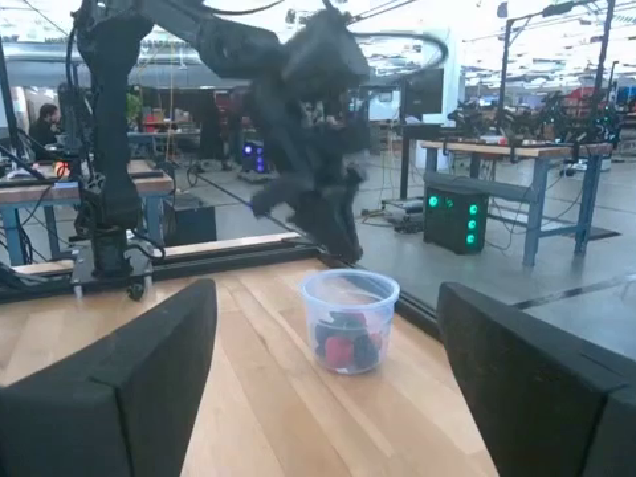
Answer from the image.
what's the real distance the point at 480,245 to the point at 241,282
116.3 inches
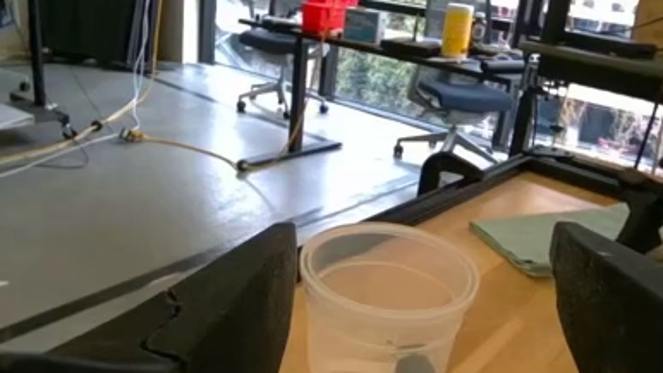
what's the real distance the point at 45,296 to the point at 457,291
70.8 inches
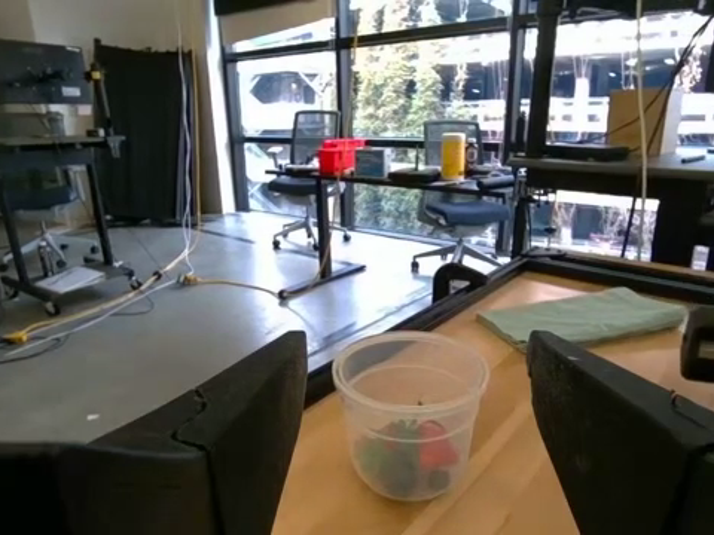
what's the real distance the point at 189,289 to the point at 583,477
129.8 inches
